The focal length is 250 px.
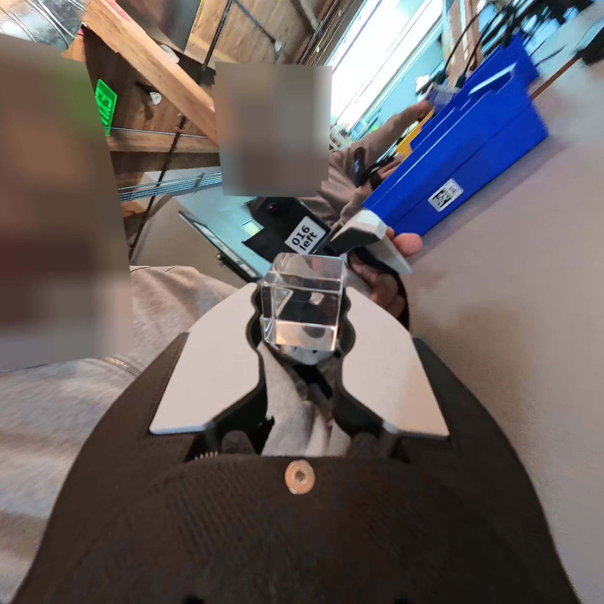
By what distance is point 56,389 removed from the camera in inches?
10.32

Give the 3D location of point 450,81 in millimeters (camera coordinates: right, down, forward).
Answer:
(599, -885, 1019)

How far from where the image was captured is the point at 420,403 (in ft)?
0.229

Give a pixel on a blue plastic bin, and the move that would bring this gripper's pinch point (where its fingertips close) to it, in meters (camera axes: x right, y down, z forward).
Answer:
(473,156), offset (0.252, -0.205, 0.225)

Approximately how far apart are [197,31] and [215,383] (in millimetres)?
4482

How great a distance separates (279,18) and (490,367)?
578.2cm

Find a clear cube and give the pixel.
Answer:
[302,309]

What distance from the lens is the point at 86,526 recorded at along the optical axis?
0.046 metres

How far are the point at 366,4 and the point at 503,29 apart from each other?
3.201 m

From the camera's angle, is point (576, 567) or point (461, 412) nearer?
point (461, 412)

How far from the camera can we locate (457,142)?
1.196 ft

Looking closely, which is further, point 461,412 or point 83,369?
point 83,369

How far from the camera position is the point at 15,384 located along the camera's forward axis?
25.1 cm

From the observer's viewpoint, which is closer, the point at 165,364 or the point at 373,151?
the point at 165,364

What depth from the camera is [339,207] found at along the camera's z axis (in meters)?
0.951

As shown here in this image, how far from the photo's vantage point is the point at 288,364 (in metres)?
0.462

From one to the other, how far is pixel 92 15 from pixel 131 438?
8.927ft

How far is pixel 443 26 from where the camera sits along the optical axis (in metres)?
0.976

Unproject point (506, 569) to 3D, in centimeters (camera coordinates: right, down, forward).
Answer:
(3.2, 4.2, 4.0)
